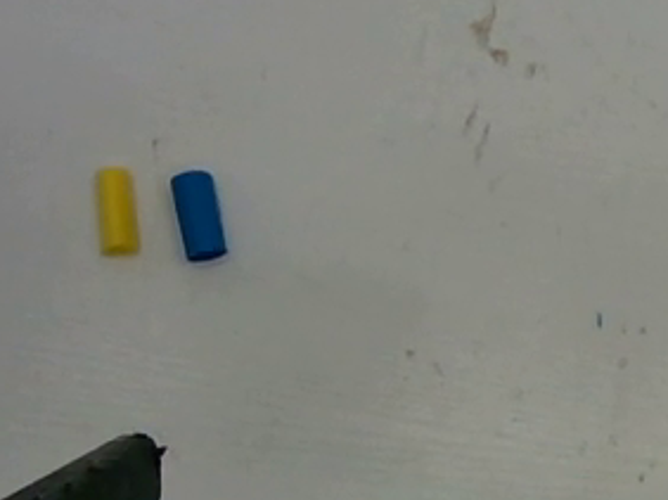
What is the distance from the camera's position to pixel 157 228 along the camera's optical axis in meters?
0.36

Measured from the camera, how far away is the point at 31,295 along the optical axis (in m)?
0.35

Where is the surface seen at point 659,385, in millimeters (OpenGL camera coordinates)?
(129, -53, -351)

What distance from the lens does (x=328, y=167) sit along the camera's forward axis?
368 millimetres

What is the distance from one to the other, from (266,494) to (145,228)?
4.20 inches

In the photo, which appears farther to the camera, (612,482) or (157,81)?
(157,81)

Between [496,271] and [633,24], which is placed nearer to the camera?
[496,271]

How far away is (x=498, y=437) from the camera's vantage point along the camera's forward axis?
13.46 inches

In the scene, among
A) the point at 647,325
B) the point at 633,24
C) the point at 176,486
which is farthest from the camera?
the point at 633,24

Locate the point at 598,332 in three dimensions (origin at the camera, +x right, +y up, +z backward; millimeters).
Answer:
(104, -33, -355)

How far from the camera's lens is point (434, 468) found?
1.108 ft

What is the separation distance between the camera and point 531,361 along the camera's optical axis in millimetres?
351

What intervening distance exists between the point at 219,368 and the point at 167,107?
0.336ft

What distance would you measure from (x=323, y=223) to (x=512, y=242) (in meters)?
0.07

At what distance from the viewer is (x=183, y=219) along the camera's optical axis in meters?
0.35

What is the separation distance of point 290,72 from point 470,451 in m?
0.16

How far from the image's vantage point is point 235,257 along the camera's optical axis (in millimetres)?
355

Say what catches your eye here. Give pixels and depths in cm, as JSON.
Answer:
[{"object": "bench", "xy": [434, 5], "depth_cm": 39.1}]
